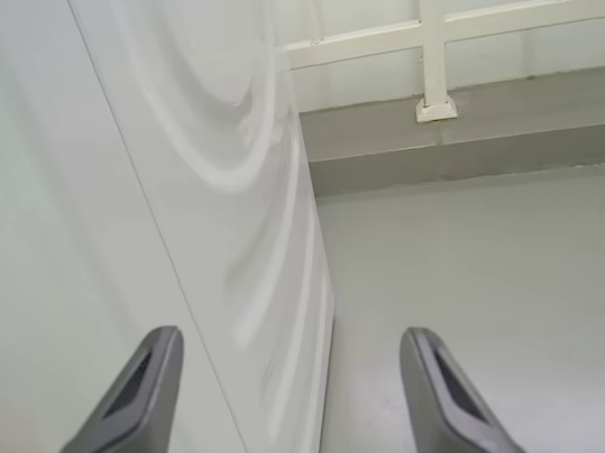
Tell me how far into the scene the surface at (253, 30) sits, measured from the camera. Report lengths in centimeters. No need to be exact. 46cm.
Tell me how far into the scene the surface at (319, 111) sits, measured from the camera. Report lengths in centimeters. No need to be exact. 121cm.
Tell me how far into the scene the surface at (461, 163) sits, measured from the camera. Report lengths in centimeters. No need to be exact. 104cm.
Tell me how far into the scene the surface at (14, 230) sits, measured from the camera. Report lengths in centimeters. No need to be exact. 20cm.
